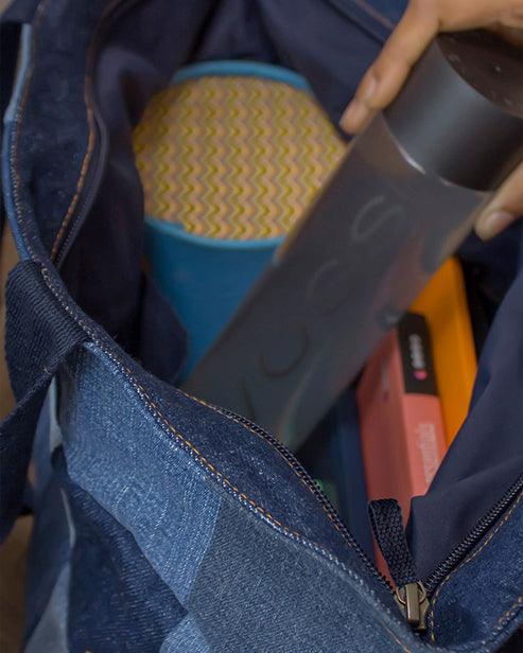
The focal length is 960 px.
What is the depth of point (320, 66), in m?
0.531
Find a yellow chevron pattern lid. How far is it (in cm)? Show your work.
Location: (233, 156)
Opposite edges: (136, 160), (344, 149)
Apparent size = √((344 - 136)² + (160 - 149)²) = 208 px
Physical size ≈ 11.5 cm
Distance = focal length × physical size / apparent size = 960 × 11.5 / 208 = 53.1 cm
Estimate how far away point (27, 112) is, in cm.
41.9
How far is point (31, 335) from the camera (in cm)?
35.5
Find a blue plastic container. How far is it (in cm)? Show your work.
Location: (203, 258)
Opposite edges: (186, 374), (241, 63)
Apparent size = √((241 - 186)² + (374 - 63)²) = 316 px
Physical size ≈ 17.0 cm
Distance = focal length × physical size / apparent size = 960 × 17.0 / 316 = 51.6 cm
